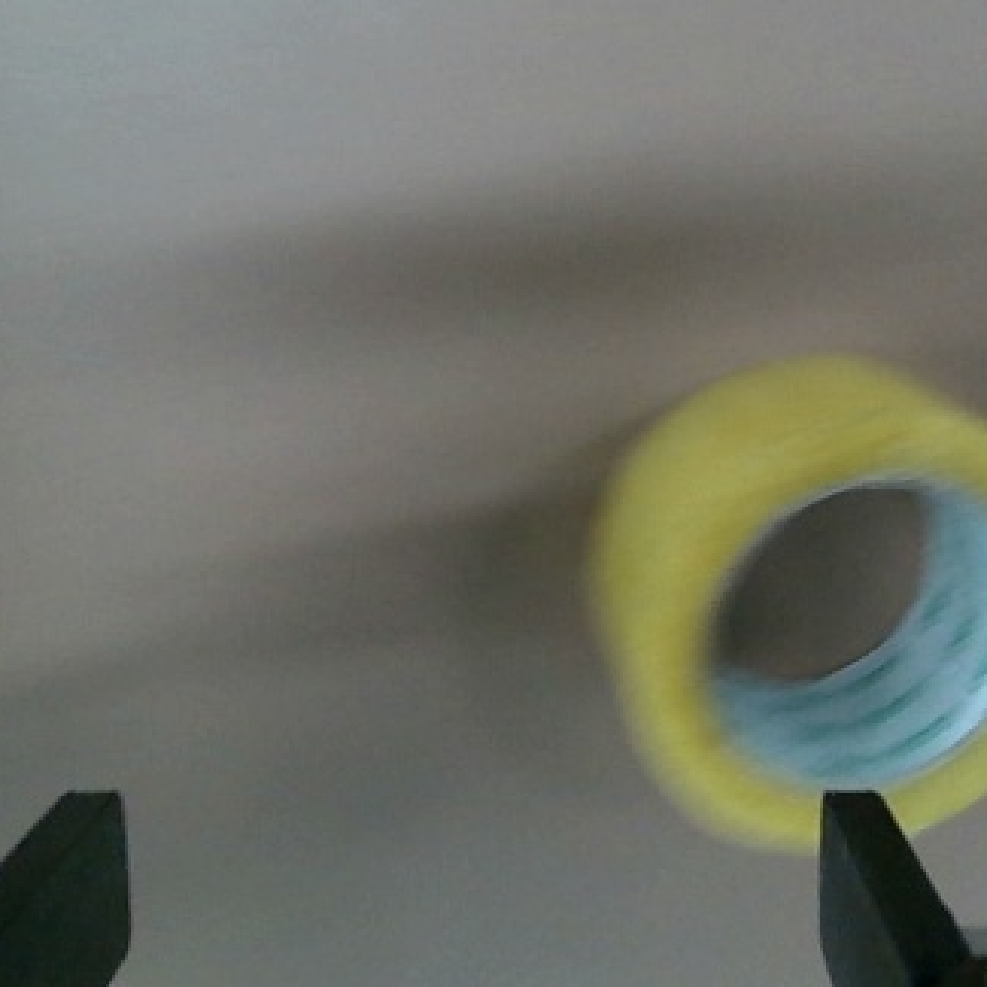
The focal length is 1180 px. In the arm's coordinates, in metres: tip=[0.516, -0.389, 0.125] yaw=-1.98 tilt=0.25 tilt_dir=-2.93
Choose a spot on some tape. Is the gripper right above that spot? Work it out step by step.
Tape: pixel (942, 709)
Spot straight below the gripper: (428, 479)
Error right in the image ~ 0.119 m
Error up in the image ~ -0.054 m
Image right, in the arm's axes = (cos(yaw), sin(yaw)) = (cos(-1.98), sin(-1.98)) = (-0.398, -0.917)
Image up, in the arm's axes = (-sin(yaw), cos(yaw)) = (0.917, -0.398)
Move = error right * image right + error up * image up = 0.119 * (-0.398, -0.917) + (-0.054) * (0.917, -0.398) = (-0.097, -0.088) m
New position = tip + move = (0.516, -0.389) + (-0.097, -0.088) = (0.419, -0.477) m
Distance to move = sqrt((-0.097)**2 + (-0.088)**2) = 0.131 m
Lined up (within 0.02 m)? 0.131 >= 0.02, so no
